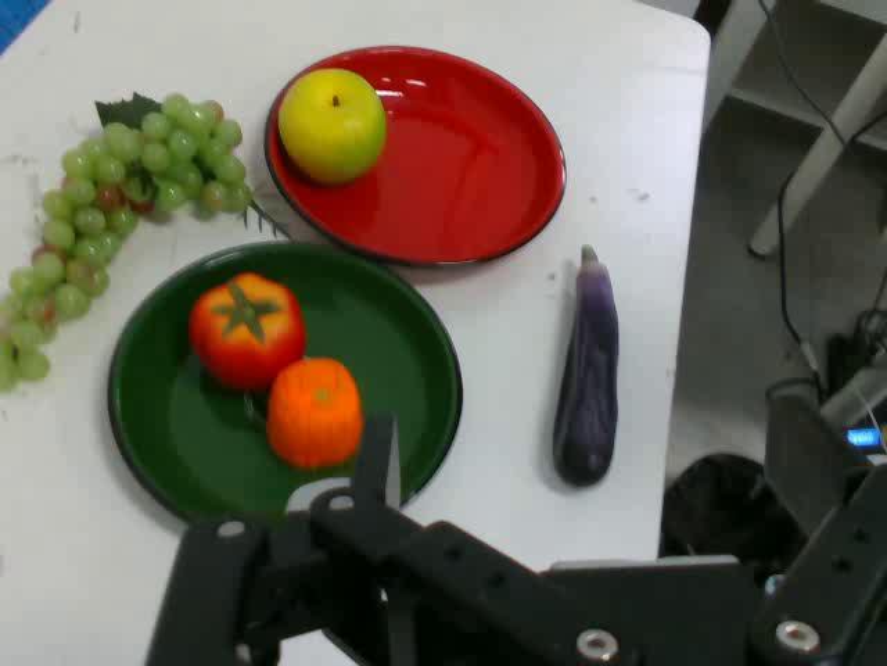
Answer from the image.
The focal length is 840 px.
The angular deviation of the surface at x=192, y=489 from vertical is 45°.
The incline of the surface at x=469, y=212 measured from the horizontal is 5°.
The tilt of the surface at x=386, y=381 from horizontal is 11°.
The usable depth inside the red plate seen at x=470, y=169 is 3.4 centimetres.
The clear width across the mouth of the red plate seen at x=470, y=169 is 22.8 centimetres.
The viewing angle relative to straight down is 35°.
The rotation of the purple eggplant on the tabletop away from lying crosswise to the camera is 79°.
